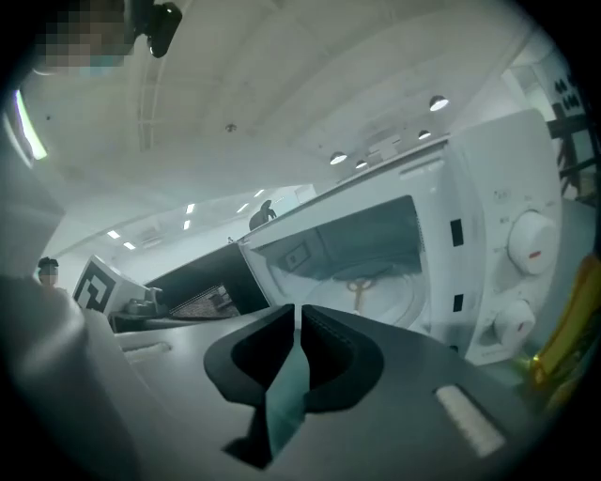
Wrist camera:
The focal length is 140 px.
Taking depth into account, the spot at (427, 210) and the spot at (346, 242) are 34 centimetres apart.
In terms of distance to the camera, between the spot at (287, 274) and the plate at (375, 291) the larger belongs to the spot at (287, 274).
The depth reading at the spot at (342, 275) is 38 centimetres.
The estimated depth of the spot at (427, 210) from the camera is 9 centimetres.
